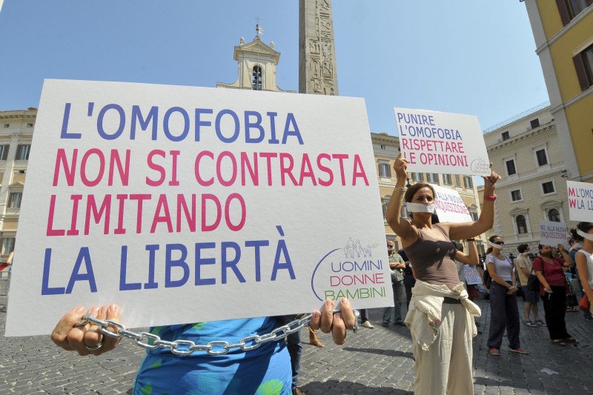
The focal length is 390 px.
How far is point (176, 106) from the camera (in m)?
0.902
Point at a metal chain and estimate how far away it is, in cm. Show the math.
Position in the image: (189, 344)
Edge pixels: (78, 324), (356, 330)
Size in the image = sqrt((356 - 78)**2 + (330 - 324)**2) = 278 px
Real size ~ 54.3 cm
Depth = focal length * real size / size in the image = 390 * 54.3 / 278 = 76.2 cm
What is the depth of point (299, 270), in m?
0.844
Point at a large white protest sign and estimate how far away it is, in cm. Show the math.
Position in the image: (196, 204)
Edge pixels: (21, 210), (376, 201)
Size in the image = sqrt((376 - 21)**2 + (210 - 201)**2) = 355 px
Real size ~ 76.8 cm
Depth = focal length * real size / size in the image = 390 * 76.8 / 355 = 84.4 cm
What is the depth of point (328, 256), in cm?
86.4
